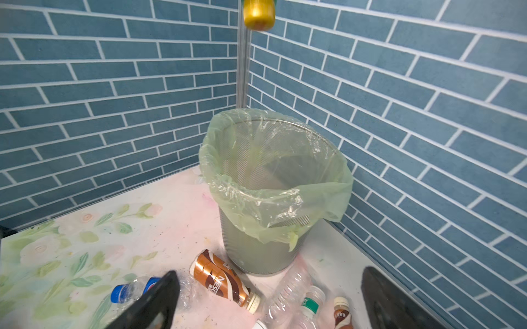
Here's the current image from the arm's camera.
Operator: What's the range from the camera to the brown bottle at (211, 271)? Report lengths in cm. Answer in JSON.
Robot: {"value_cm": 40.2}
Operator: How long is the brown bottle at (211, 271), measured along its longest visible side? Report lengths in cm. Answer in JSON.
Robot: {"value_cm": 16.5}
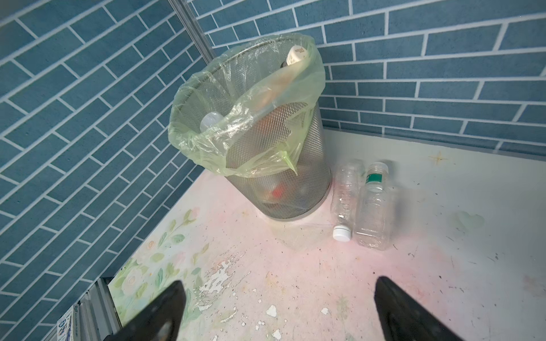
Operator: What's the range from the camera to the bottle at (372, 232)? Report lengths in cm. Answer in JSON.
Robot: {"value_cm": 37.9}
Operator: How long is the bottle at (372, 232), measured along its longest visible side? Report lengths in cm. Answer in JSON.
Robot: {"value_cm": 16.3}
